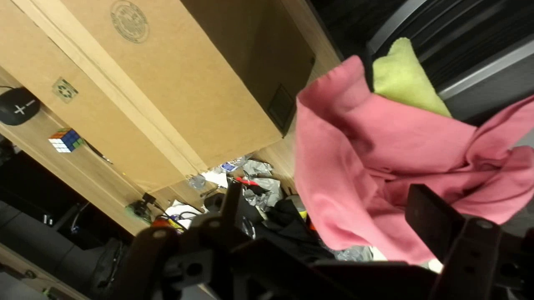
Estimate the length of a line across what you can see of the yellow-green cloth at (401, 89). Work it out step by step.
Real span ≈ 3.3 cm
Edge pixels: (387, 98), (426, 76)
Span in the image = √((426 - 387)² + (98 - 76)²) = 45 px
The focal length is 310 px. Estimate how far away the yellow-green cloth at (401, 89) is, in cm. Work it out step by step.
Depth = focal length × real span / span in the image = 310 × 3.3 / 45 = 22.7 cm
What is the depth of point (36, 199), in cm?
208.7
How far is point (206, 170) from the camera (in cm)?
51.1
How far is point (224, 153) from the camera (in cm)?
47.2
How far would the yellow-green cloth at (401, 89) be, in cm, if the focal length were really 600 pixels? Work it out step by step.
Depth = focal length × real span / span in the image = 600 × 3.3 / 45 = 44.0 cm
